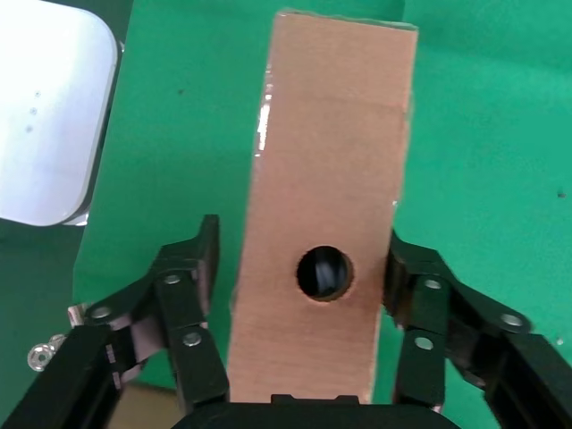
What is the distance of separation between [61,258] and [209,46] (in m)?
0.709

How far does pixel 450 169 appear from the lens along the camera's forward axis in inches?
14.65

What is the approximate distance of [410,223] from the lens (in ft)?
1.227

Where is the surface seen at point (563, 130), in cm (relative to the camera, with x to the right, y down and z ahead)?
(25.6, -7.7, 36.7)

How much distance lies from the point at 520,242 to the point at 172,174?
338 millimetres

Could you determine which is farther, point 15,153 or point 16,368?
point 16,368

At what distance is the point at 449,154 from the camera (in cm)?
37.3

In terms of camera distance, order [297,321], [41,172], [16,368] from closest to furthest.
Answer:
[297,321], [41,172], [16,368]

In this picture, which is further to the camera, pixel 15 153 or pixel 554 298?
pixel 15 153

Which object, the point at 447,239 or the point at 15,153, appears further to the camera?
the point at 15,153

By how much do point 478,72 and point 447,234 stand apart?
15.6 cm

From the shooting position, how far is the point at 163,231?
389 millimetres

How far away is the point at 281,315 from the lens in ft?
0.447

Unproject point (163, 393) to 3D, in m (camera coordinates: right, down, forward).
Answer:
(-0.114, 0.167, 0.355)

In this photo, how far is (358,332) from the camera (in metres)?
0.137

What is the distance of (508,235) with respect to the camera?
1.202 ft

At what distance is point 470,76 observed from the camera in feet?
1.229

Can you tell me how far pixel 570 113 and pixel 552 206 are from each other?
88 mm

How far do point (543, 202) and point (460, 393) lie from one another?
0.194 meters

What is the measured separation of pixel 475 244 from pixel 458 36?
0.199 m

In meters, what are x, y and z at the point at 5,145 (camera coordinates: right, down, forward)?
(-0.501, -0.124, 0.675)

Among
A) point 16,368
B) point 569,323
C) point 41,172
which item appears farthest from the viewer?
point 16,368

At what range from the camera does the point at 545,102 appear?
0.370 m
